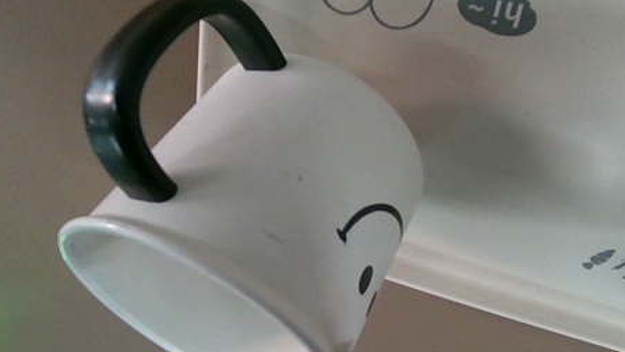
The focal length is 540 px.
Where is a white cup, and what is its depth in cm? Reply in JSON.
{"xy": [246, 260], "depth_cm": 13.3}
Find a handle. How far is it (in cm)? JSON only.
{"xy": [122, 69], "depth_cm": 11.7}
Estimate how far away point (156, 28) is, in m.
0.125
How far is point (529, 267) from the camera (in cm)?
26.4
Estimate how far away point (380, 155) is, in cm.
17.5
